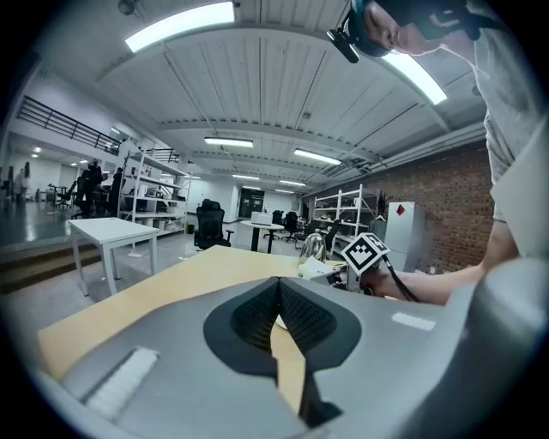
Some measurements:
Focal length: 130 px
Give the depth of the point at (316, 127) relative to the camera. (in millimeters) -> 2255 millimeters.
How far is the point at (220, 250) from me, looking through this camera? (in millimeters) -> 815 millimeters.
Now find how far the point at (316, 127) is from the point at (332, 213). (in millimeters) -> 3021 millimeters.
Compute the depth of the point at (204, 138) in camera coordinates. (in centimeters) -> 251.8 centimeters.
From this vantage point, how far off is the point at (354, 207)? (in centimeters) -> 294.0 centimeters.
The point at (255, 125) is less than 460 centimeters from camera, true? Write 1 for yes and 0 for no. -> 1
